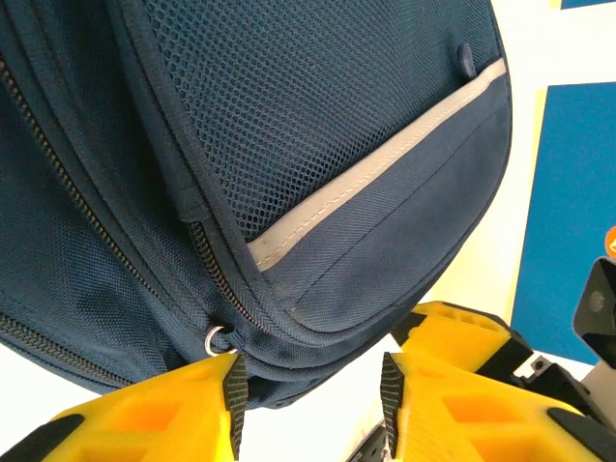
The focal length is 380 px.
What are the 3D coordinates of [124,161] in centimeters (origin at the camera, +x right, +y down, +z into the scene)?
(-4.5, -1.7, 9.2)

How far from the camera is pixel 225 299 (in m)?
0.11

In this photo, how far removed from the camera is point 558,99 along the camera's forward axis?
577 mm

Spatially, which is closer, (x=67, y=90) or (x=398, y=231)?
(x=67, y=90)

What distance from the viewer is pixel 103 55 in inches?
3.36

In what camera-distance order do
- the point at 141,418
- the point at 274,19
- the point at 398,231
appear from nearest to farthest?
the point at 141,418, the point at 274,19, the point at 398,231

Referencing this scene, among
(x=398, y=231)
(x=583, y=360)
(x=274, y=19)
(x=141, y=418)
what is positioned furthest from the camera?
(x=583, y=360)

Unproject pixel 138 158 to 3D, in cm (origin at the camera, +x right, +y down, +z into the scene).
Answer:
(-4.2, -1.8, 9.4)

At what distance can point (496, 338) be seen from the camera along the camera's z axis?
20.3 cm

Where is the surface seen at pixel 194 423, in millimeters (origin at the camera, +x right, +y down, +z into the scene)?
(-18, 31, 61)

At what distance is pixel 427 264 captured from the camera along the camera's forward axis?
0.577 ft

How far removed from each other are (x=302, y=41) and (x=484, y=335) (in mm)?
174

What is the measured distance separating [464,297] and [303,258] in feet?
2.04

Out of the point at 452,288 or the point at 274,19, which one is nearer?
the point at 274,19

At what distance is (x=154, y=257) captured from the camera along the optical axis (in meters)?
0.10

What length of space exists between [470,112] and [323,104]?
0.368 ft

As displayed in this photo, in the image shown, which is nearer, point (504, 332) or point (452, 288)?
point (504, 332)

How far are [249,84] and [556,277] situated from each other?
644mm

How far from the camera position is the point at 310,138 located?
0.408ft

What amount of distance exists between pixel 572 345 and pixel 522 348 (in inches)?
19.57

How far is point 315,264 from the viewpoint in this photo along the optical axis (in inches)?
4.85

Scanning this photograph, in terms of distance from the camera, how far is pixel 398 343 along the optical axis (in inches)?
8.38

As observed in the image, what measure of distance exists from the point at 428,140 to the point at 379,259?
0.205 feet
